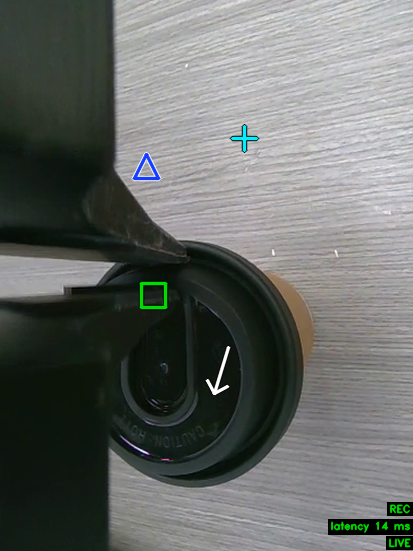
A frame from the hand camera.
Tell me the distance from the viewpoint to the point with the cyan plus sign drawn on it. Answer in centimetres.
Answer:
24.5 cm
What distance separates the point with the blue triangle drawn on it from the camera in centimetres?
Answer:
27.4 cm
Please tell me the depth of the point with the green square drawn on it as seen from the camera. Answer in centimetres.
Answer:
11.4 cm
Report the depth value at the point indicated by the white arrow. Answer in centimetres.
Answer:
13.5 cm
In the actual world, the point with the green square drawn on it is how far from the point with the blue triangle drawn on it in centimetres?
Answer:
17.9 cm
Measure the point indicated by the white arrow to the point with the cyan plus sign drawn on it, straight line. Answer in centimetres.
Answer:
16.0 cm
